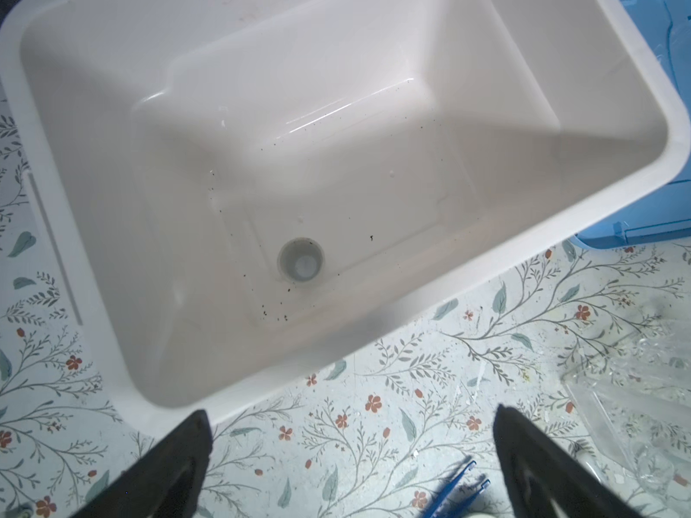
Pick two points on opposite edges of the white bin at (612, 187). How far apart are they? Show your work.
Actual size ≈ 32.4 cm
Edge pixels: (53, 234), (639, 33)
Apparent size = √((639 - 53)² + (234 - 33)²) = 620 px
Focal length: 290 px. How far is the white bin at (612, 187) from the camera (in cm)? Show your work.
Distance = focal length × actual size / apparent size = 290 × 32.4 / 620 = 15.2 cm
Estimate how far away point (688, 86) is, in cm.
34.6
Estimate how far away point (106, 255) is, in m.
0.153
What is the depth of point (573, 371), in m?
0.308
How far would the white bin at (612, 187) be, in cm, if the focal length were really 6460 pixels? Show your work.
Distance = focal length × actual size / apparent size = 6460 × 32.4 / 620 = 337.6 cm
